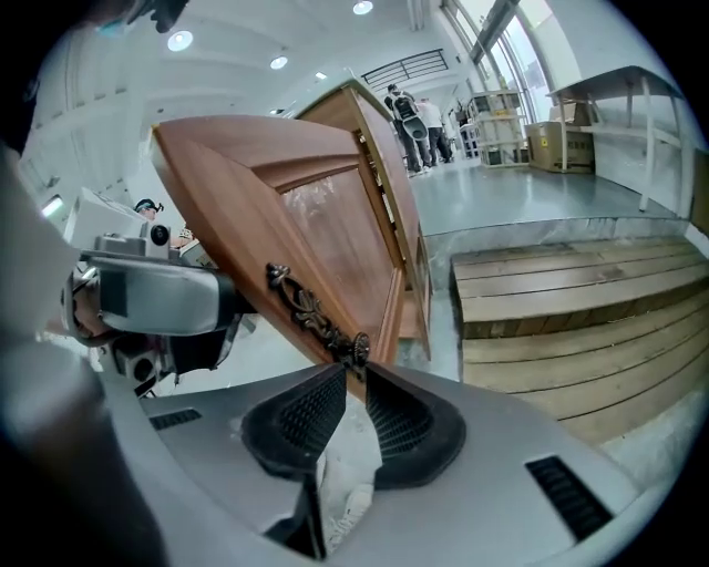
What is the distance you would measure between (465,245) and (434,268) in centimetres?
17.4

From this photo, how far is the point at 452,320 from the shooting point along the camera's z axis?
24.81 inches

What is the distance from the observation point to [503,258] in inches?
19.71

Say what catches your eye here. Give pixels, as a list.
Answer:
- ornate handle [312, 312]

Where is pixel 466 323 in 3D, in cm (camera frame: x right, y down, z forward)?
(32.3, 11.7, 41.2)

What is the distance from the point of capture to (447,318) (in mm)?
649

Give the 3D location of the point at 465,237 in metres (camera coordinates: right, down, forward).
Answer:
(0.453, -0.182, 0.584)

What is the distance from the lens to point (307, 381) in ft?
0.250

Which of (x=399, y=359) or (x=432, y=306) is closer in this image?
(x=399, y=359)

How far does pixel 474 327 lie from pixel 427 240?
0.397 meters

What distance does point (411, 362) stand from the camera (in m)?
0.585

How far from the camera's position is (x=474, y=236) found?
1.853ft

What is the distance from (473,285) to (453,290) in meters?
0.271

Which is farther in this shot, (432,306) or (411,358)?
(432,306)

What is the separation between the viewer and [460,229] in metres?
0.593

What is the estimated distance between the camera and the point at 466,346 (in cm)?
43.8

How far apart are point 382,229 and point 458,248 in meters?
0.503
